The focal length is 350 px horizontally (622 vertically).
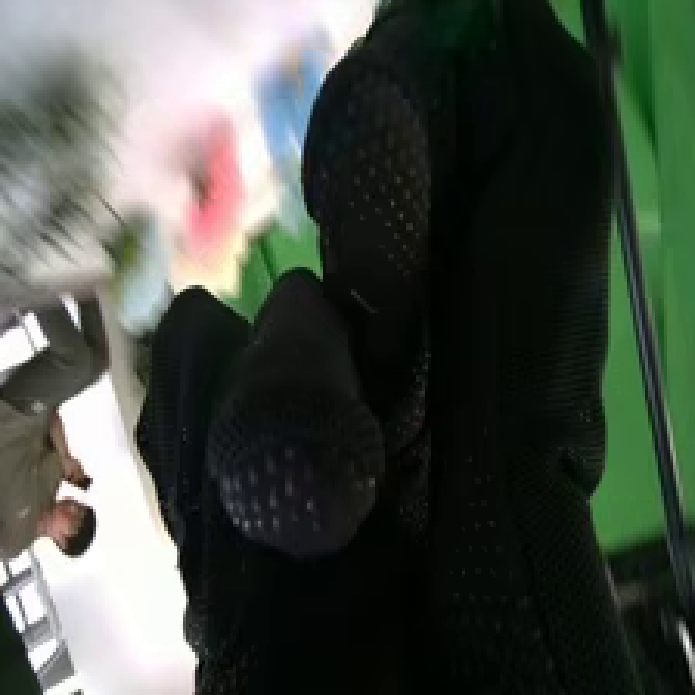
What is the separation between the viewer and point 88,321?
7.087ft

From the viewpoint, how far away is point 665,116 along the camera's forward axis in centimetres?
106.5

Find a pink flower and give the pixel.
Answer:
(218, 178)

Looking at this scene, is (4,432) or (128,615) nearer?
(4,432)

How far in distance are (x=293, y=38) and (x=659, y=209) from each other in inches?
54.48

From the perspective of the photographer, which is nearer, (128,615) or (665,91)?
(665,91)

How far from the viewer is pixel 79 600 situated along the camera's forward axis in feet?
8.902

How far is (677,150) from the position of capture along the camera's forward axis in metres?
1.070

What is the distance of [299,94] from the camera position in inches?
7.83

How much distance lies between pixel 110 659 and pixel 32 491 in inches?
45.25

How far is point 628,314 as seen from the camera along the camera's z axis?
1228mm

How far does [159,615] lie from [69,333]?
1.385 metres

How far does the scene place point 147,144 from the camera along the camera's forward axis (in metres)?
0.187

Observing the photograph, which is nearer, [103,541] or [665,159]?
[665,159]

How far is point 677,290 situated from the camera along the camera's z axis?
1.142 m

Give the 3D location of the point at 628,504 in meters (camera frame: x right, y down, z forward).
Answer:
(1.053, 0.340, 1.318)

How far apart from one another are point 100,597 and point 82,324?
52.74 inches

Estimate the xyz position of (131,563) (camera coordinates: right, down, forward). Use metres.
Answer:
(-1.675, 0.938, 2.657)
